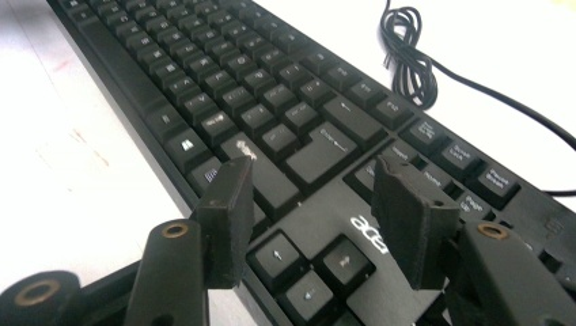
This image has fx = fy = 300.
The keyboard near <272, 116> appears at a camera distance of 15.7 centimetres.
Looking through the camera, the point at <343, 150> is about 14.4 centimetres away.
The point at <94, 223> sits 14.5 centimetres from the camera.
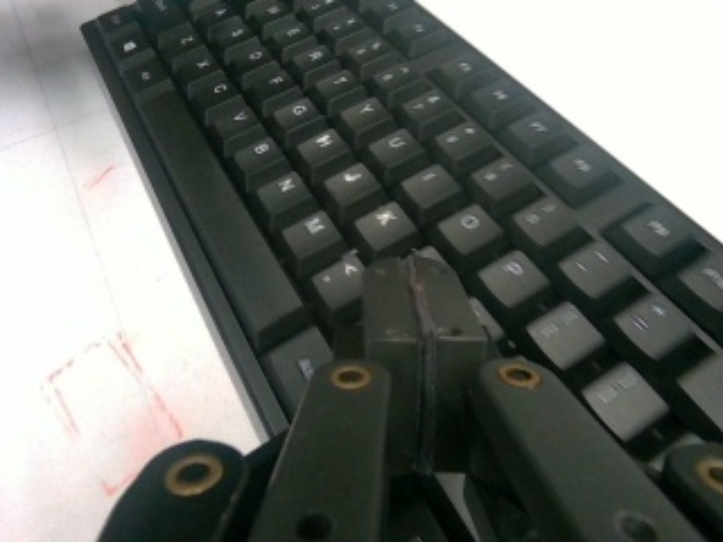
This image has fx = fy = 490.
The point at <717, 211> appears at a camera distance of 16.1 centimetres.
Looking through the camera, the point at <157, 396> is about 14.0 centimetres away.
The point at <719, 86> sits 19.2 centimetres from the camera.
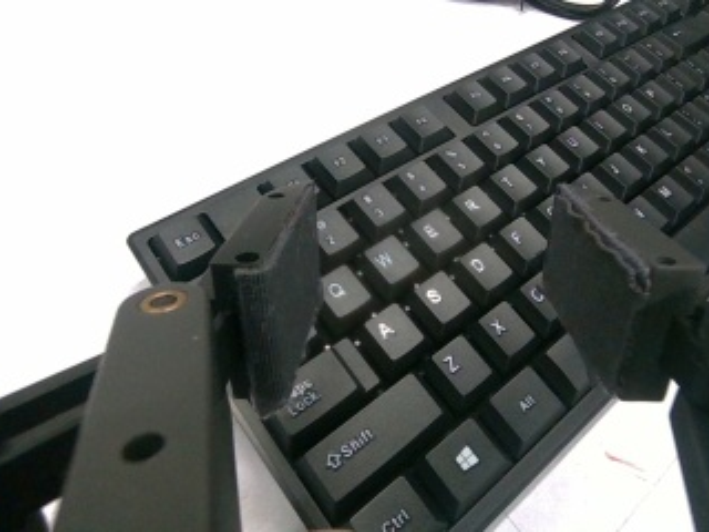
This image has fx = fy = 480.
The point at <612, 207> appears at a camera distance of 9.3 centimetres.
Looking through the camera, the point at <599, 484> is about 13.7 centimetres away.
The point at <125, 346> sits 7.0 centimetres from the camera.
